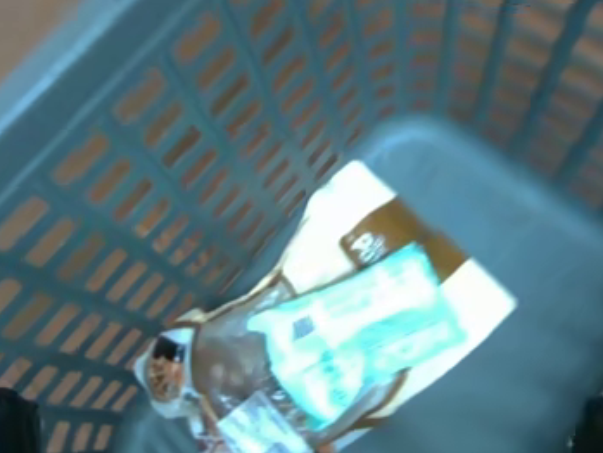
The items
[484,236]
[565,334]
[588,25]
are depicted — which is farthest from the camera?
[484,236]

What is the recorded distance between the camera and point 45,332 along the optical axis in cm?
28.7

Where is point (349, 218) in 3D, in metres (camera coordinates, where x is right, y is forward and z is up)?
(0.035, 0.406, 0.006)

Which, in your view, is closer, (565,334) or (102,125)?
(102,125)

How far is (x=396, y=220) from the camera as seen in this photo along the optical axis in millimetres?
407

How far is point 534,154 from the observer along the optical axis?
37.7 centimetres

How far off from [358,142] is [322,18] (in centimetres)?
13.8

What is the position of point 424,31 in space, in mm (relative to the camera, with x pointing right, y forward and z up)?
(78, 353, 123)

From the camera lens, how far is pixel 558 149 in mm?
357

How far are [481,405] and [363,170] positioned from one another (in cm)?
18.6

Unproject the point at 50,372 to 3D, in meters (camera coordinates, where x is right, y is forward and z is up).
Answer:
(-0.138, 0.307, -0.080)

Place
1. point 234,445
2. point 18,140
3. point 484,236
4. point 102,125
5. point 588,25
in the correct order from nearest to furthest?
point 18,140 → point 102,125 → point 588,25 → point 234,445 → point 484,236

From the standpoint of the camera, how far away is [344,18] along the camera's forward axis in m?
0.315

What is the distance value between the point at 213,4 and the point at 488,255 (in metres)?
0.259

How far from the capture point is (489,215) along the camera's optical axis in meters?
0.408

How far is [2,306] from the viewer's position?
0.837 feet

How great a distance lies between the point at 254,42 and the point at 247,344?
0.592 ft

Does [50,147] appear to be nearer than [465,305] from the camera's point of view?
Yes

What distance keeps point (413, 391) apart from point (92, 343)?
8.15 inches

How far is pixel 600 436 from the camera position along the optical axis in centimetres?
8.8

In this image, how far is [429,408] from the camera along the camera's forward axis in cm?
37.2

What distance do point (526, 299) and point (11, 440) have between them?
14.04 inches

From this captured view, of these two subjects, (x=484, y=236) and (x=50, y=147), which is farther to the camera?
(x=484, y=236)
